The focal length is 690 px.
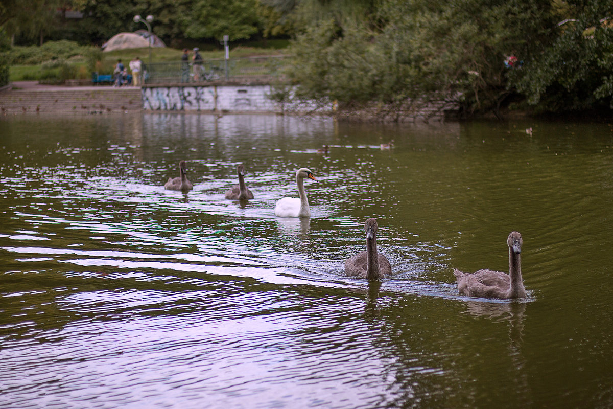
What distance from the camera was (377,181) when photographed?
16.6m

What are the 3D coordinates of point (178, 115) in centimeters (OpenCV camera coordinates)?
(-919, -636, 4919)

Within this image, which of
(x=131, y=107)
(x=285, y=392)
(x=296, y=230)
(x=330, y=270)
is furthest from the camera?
(x=131, y=107)

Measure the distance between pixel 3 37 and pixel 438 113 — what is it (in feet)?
160

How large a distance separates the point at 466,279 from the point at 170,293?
11.7ft

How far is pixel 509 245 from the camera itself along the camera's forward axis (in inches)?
305

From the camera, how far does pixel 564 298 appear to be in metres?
7.88

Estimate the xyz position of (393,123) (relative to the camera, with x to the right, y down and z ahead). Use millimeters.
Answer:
(4328, -4022, 34250)

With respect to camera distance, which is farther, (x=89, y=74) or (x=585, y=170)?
(x=89, y=74)

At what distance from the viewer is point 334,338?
6820 mm

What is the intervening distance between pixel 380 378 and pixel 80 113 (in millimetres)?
50169

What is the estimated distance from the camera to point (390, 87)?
106 feet

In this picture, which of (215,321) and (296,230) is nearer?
(215,321)

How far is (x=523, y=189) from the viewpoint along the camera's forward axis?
14656 mm

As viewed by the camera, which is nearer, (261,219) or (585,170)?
(261,219)

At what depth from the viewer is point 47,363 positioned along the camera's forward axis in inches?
251

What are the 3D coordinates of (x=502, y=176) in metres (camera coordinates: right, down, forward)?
(4.73, -0.68, 16.53)

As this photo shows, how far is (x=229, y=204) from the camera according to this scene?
47.1ft

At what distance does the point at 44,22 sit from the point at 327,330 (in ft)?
197

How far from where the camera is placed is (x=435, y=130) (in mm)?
29859

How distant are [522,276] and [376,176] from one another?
351 inches

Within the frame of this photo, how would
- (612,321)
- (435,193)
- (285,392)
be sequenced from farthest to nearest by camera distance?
(435,193)
(612,321)
(285,392)

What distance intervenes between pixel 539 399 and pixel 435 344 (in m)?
1.28
